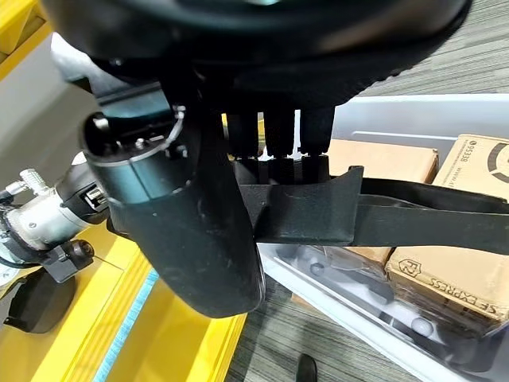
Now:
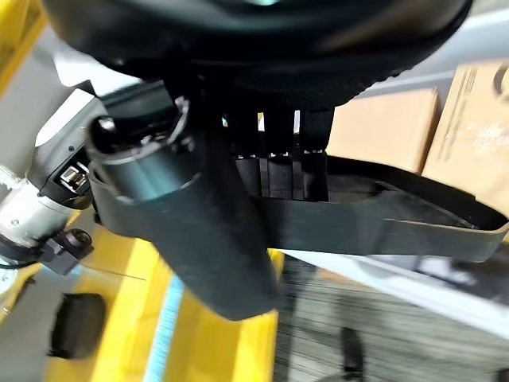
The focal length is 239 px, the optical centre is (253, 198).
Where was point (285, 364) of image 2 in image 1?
[240, 378]
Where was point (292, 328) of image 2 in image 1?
[254, 344]
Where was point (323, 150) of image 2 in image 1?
on the gripper
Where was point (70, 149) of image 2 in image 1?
hidden
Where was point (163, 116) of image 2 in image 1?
on the gripper
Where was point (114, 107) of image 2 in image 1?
on the gripper
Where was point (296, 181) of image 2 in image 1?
moved
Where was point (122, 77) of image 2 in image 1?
moved
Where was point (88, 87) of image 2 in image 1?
on the gripper
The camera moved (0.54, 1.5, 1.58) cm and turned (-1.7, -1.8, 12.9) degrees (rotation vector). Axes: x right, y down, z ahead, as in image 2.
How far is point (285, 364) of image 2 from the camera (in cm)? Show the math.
In image 1: (240, 378)
Lens distortion: small
Without the rotation = (240, 378) rotated by (1.7, 1.8, -12.9) degrees = (287, 365)
Parallax in x = 287 − 285 = 2 px, too small to triangulate
Depth ≈ 82.8 cm
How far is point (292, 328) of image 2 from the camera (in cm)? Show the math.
In image 1: (254, 344)
Lens distortion: small
Without the rotation = (254, 344) rotated by (1.7, 1.8, -12.9) degrees = (293, 330)
Parallax in y = 330 − 328 = 2 px, too small to triangulate
Depth ≈ 85.9 cm
